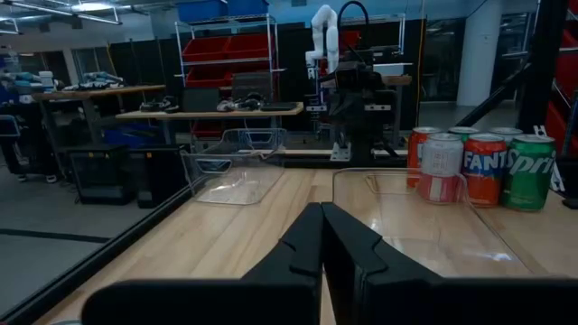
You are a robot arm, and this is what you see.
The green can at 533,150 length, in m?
Approximately 0.126 m.
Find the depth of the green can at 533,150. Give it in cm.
Approximately 45.9 cm.
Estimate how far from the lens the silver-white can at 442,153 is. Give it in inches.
20.3 in from the camera.
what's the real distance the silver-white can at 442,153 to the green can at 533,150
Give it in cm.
approx 12.9 cm
